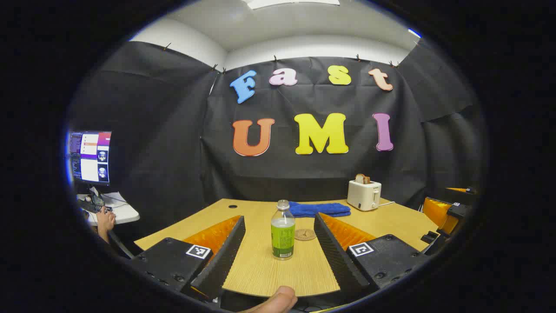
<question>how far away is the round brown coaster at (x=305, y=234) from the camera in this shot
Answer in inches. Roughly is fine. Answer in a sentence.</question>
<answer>Looking through the camera, the round brown coaster at (x=305, y=234) is about 16 inches away.</answer>
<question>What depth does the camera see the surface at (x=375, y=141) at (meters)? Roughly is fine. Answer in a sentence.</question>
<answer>In this image, the depth of the surface at (x=375, y=141) is roughly 0.73 meters.</answer>
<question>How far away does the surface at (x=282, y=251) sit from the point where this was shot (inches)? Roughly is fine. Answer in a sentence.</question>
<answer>In this image, the depth of the surface at (x=282, y=251) is roughly 10 inches.</answer>
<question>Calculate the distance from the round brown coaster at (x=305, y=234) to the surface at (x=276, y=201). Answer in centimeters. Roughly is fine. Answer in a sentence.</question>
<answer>In the real scene, the round brown coaster at (x=305, y=234) and the surface at (x=276, y=201) are separated by 41 centimeters, point to point.</answer>
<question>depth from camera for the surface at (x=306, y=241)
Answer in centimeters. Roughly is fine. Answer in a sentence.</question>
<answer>The surface at (x=306, y=241) appears at a camera distance of 37 centimeters.</answer>
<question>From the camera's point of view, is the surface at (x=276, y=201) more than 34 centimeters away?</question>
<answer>Yes</answer>
